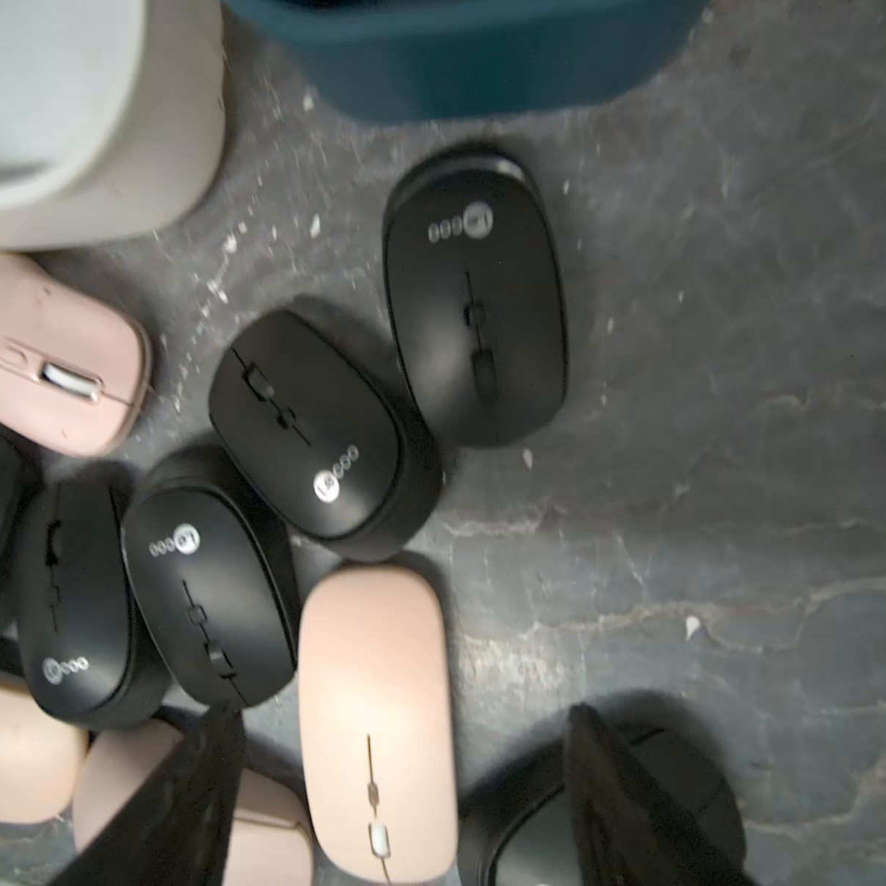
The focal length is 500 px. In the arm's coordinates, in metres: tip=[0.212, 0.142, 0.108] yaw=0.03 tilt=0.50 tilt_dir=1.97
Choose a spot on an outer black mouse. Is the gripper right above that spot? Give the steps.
Outer black mouse: at (509, 843)
Spot straight below the gripper: (462, 581)
Offset right in the image ≈ 0.020 m
Offset up in the image ≈ -0.076 m
Image right, in the arm's axes = (cos(yaw), sin(yaw)) = (cos(0.03), sin(0.03)) = (1.000, 0.030)
Image up, in the arm's axes = (-sin(yaw), cos(yaw)) = (-0.030, 1.000)
Move = offset right * image right + offset up * image up = 0.020 * (1.000, 0.030) + (-0.076) * (-0.030, 1.000) = (0.022, -0.075) m
New position = tip + move = (0.212, 0.142) + (0.022, -0.075) = (0.234, 0.067) m
Length of the move = sqrt(0.022^2 + (-0.075)^2) = 0.078 m
Lined up (within 0.02 m)? 0.078 >= 0.02, so no
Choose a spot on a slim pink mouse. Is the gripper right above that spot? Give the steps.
Slim pink mouse: at (378, 690)
Spot straight below the gripper: (462, 581)
Offset right in the image ≈ -0.028 m
Offset up in the image ≈ -0.032 m
Image right, in the arm's axes = (cos(yaw), sin(yaw)) = (cos(0.03), sin(0.03)) = (1.000, 0.030)
Image up, in the arm's axes = (-sin(yaw), cos(yaw)) = (-0.030, 1.000)
Move = offset right * image right + offset up * image up = -0.028 * (1.000, 0.030) + (-0.032) * (-0.030, 1.000) = (-0.027, -0.033) m
New position = tip + move = (0.212, 0.142) + (-0.027, -0.033) = (0.185, 0.109) m
Length of the move = sqrt((-0.027)^2 + (-0.033)^2) = 0.043 m
Lined up (within 0.02 m)? 0.043 >= 0.02, so no
